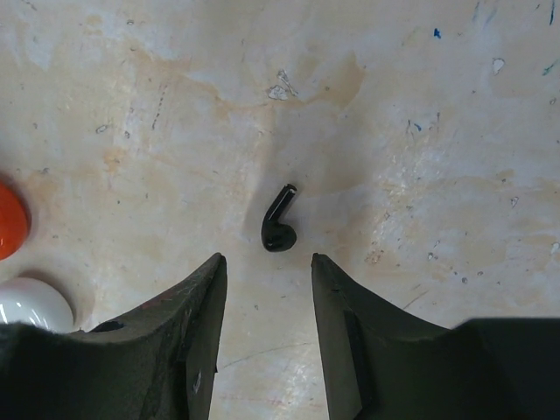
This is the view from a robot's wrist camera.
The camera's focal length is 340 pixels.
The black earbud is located 14 mm from the end effector's fingertips.
